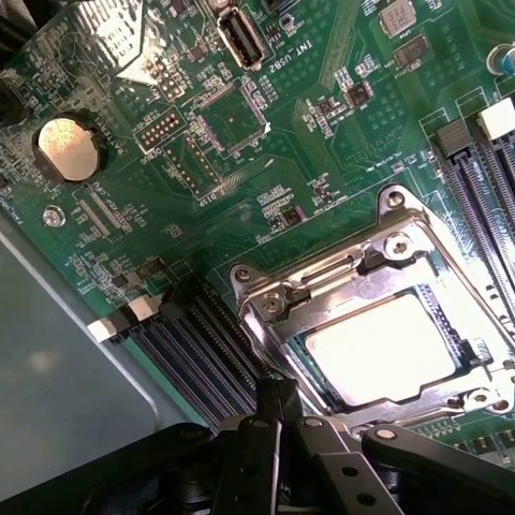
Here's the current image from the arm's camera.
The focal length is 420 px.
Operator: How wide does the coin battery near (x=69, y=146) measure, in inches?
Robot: 0.8 inches
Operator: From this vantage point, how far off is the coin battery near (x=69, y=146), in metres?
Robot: 0.132 metres
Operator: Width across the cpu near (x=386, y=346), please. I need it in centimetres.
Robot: 4.3 centimetres
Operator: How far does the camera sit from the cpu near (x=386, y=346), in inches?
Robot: 5.7 inches
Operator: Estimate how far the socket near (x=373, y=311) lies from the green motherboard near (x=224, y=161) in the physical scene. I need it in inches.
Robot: 2.7 inches
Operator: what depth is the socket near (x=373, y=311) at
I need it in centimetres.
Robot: 14.0 centimetres
